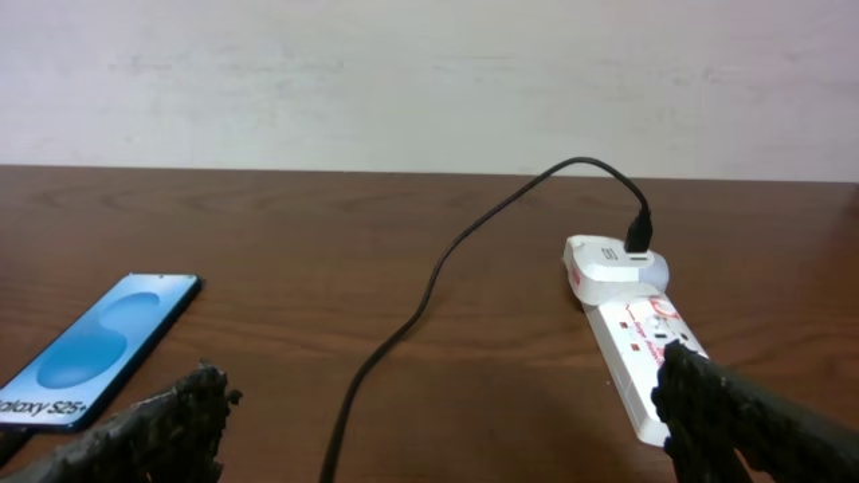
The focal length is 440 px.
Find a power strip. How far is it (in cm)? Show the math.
Position in the image: (619, 279)
Edges: (600, 348), (678, 314)
Size in pixels = √((678 - 600)² + (348 - 314)²) = 85 px
Actual size ≈ 6.7 cm
Distance from the camera = focal length × actual size / size in pixels = 440 × 6.7 / 85 = 34.7 cm
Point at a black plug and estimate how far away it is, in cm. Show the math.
Position in the image: (639, 232)
Edges: (634, 252), (645, 210)
Size in pixels = √((645 - 634)² + (252 - 210)²) = 43 px
Actual size ≈ 3.4 cm
Distance from the camera = focal length × actual size / size in pixels = 440 × 3.4 / 43 = 34.8 cm
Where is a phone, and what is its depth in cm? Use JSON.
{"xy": [63, 388], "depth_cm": 28.5}
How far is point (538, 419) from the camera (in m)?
0.277
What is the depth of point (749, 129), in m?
0.560
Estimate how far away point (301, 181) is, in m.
0.589
